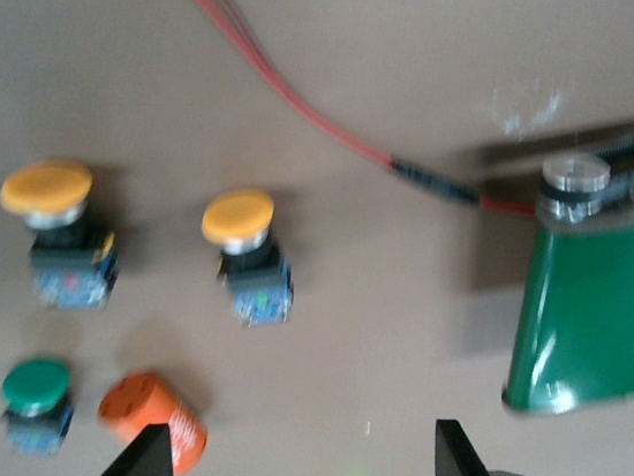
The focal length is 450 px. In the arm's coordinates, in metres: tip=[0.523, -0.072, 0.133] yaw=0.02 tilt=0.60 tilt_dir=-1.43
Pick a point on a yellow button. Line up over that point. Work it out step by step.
Yellow button: at (50, 187)
Spot straight below the gripper: (295, 219)
Gap right in the image ≈ -0.120 m
Gap up in the image ≈ 0.043 m
Image right, in the arm's axes = (cos(yaw), sin(yaw)) = (cos(0.02), sin(0.02)) = (1.000, 0.020)
Image up, in the arm's axes = (-sin(yaw), cos(yaw)) = (-0.020, 1.000)
Move = gap right · image right + gap up · image up = -0.120 · (1.000, 0.020) + 0.043 · (-0.020, 1.000) = (-0.121, 0.041) m
New position = tip + move = (0.523, -0.072) + (-0.121, 0.041) = (0.402, -0.031) m
Distance to move = √((-0.121)² + 0.041²) = 0.128 m
Already lined up (within 0.02 m)? 0.128 ≥ 0.02, so no
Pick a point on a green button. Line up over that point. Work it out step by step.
Green button: at (35, 386)
Spot straight below the gripper: (295, 219)
Gap right in the image ≈ -0.190 m
Gap up in the image ≈ -0.106 m
Image right, in the arm's axes = (cos(yaw), sin(yaw)) = (cos(0.02), sin(0.02)) = (1.000, 0.020)
Image up, in the arm's axes = (-sin(yaw), cos(yaw)) = (-0.020, 1.000)
Move = gap right · image right + gap up · image up = -0.190 · (1.000, 0.020) + (-0.106) · (-0.020, 1.000) = (-0.188, -0.110) m
New position = tip + move = (0.523, -0.072) + (-0.188, -0.110) = (0.335, -0.182) m
Distance to move = √((-0.188)² + (-0.110)²) = 0.218 m
Already lined up (within 0.02 m)? 0.218 ≥ 0.02, so no
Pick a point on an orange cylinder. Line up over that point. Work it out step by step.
Orange cylinder: at (140, 401)
Spot straight below the gripper: (295, 219)
Gap right in the image ≈ -0.123 m
Gap up in the image ≈ -0.127 m
Image right, in the arm's axes = (cos(yaw), sin(yaw)) = (cos(0.02), sin(0.02)) = (1.000, 0.020)
Image up, in the arm's axes = (-sin(yaw), cos(yaw)) = (-0.020, 1.000)
Move = gap right · image right + gap up · image up = -0.123 · (1.000, 0.020) + (-0.127) · (-0.020, 1.000) = (-0.120, -0.129) m
New position = tip + move = (0.523, -0.072) + (-0.120, -0.129) = (0.403, -0.201) m
Distance to move = √((-0.120)² + (-0.129)²) = 0.176 m
Already lined up (within 0.02 m)? 0.176 ≥ 0.02, so no
